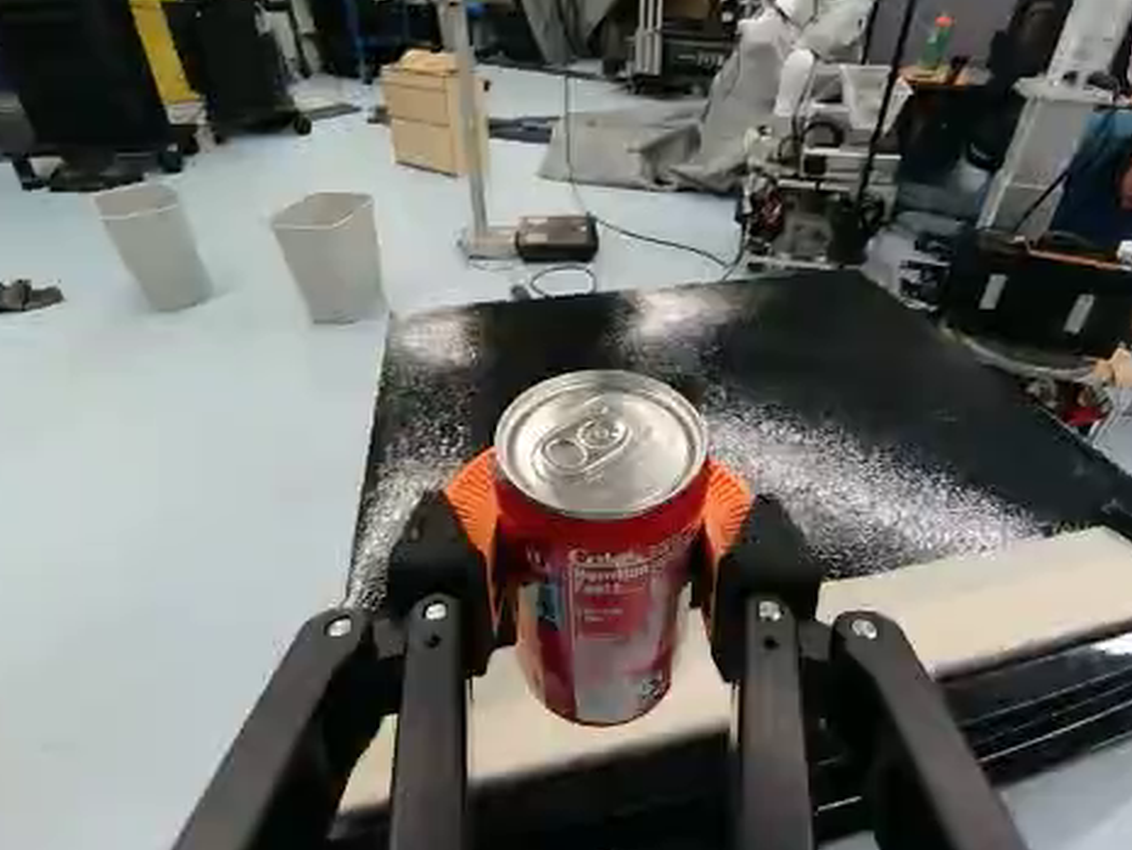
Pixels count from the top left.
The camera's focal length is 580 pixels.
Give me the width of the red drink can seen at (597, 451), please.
4.9 centimeters

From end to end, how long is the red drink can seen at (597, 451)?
11.7 centimeters

